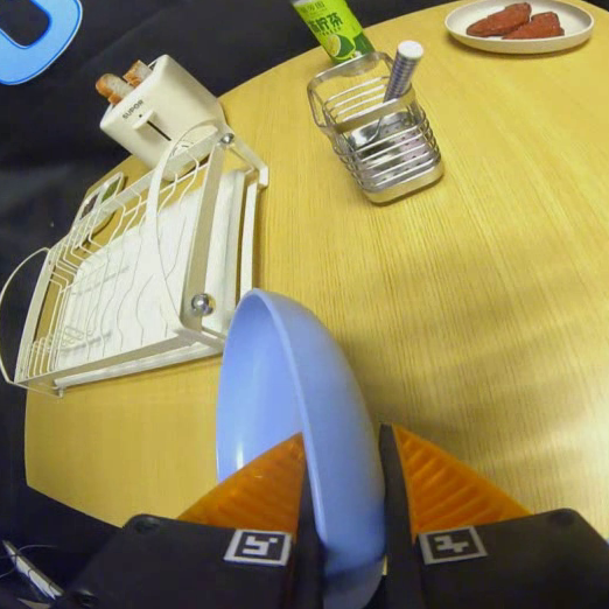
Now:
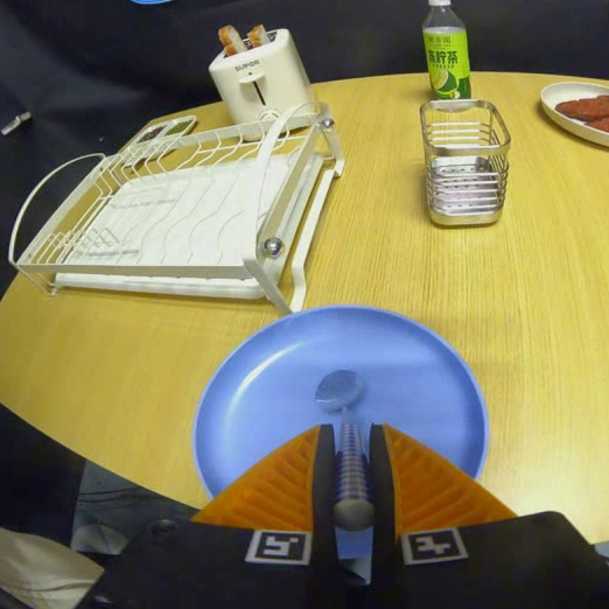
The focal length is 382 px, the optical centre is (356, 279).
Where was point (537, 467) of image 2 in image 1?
[572, 449]
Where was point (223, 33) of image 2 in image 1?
[101, 84]
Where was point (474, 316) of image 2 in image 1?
[451, 295]
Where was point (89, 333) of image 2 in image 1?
[102, 419]
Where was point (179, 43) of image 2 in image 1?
[75, 106]
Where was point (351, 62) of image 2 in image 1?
[251, 59]
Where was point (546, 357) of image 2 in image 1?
[549, 320]
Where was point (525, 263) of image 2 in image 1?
[489, 214]
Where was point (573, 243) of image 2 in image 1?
[535, 173]
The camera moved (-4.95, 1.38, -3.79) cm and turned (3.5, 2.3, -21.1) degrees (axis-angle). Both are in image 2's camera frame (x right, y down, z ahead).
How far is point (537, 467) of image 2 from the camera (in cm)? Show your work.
Same point in image 1: (572, 449)
Lens distortion: too large to triangulate
Estimated depth ≈ 19.8 cm
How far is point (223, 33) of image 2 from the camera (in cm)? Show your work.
Same point in image 1: (101, 84)
Lens distortion: too large to triangulate
Estimated depth ≈ 43.9 cm
